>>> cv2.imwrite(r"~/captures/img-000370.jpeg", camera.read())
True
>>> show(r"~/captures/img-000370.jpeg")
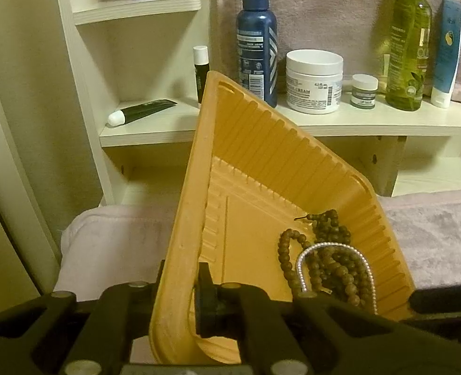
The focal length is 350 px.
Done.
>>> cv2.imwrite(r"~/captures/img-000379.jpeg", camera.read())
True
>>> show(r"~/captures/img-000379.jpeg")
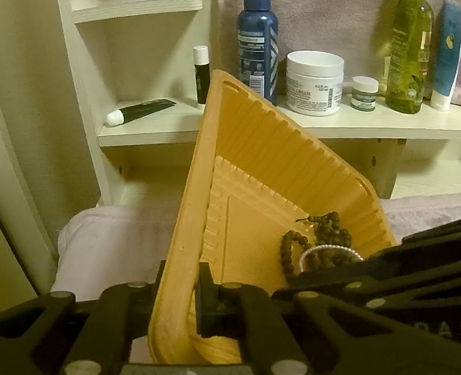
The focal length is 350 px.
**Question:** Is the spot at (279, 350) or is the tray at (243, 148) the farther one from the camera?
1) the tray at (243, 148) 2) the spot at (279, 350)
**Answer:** 1) the tray at (243, 148)

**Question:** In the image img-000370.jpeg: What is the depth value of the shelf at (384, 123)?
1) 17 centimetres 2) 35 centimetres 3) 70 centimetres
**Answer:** 2) 35 centimetres

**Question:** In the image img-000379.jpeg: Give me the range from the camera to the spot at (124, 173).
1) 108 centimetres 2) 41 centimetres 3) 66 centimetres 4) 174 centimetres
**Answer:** 2) 41 centimetres

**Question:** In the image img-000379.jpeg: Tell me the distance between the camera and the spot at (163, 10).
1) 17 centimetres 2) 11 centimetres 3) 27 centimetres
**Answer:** 3) 27 centimetres

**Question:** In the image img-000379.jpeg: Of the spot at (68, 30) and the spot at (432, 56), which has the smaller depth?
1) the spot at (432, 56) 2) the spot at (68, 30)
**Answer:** 2) the spot at (68, 30)

